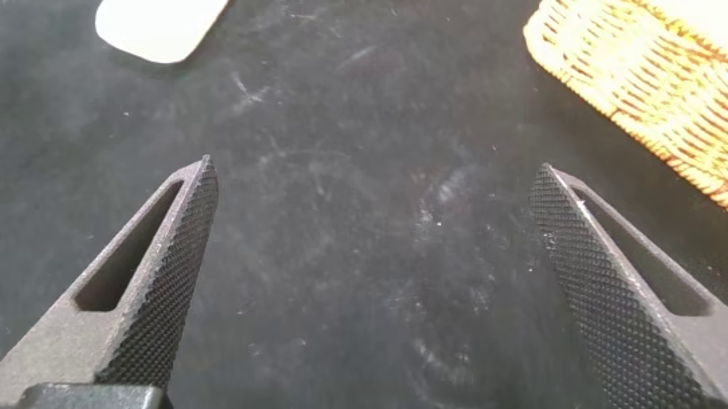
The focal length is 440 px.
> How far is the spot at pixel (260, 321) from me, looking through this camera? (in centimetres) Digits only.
19.8
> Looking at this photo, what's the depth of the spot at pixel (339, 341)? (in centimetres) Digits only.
19.3
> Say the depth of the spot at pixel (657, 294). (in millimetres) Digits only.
90
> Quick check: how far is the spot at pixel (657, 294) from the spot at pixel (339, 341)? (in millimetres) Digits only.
131
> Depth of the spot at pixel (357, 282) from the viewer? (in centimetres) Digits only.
20.2
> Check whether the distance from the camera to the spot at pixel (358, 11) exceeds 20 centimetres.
yes
